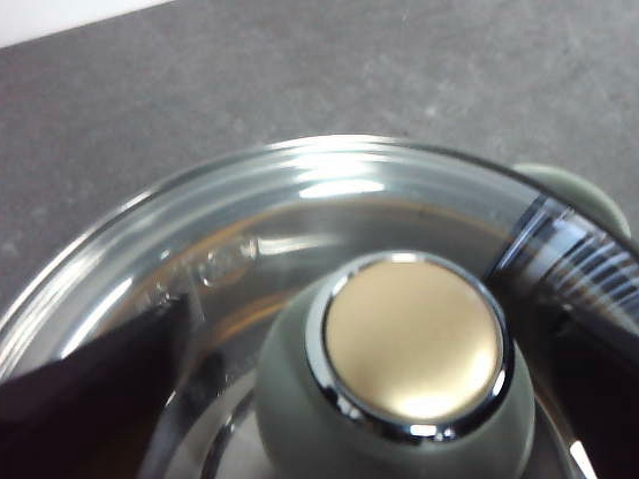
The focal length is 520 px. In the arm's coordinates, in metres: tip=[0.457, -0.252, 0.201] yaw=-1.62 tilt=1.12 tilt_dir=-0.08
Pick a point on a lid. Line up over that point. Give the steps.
Lid: at (245, 228)
Where the gripper would land: (362, 308)
Gap right in the image ≈ -0.045 m
Gap up in the image ≈ 0.067 m
Image right, in the arm's axes = (cos(yaw), sin(yaw)) = (cos(-1.62), sin(-1.62)) = (-0.049, -0.999)
Image up, in the arm's axes = (-sin(yaw), cos(yaw)) = (0.999, -0.049)
Move = gap right × image right + gap up × image up = -0.045 × (-0.049, -0.999) + 0.067 × (0.999, -0.049) = (0.069, 0.042) m
Target = tip + move = (0.457, -0.252) + (0.069, 0.042) = (0.526, -0.210) m
Distance to move = √(0.069² + 0.042²) = 0.081 m
Already lined up (within 0.02 m)? 0.081 ≥ 0.02, so no
